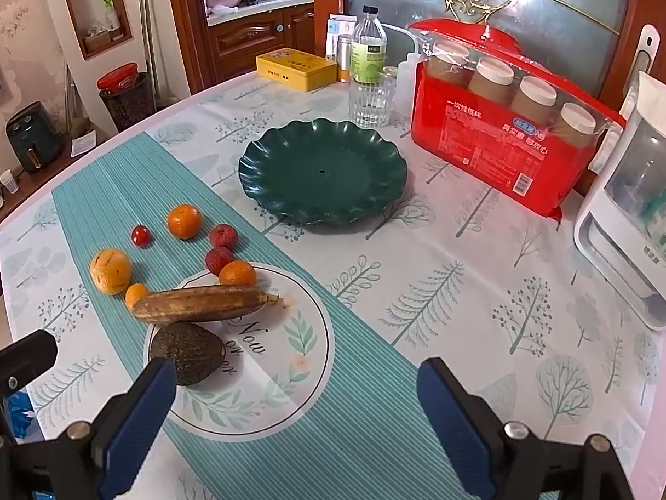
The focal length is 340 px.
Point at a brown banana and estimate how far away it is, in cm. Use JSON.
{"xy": [193, 305], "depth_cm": 29.7}
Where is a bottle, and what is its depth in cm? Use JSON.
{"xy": [369, 37], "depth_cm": 55.2}
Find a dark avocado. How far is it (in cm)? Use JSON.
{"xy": [190, 346], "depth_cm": 27.8}
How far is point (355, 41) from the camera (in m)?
0.57
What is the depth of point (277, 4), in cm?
131.2
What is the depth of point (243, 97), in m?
0.65
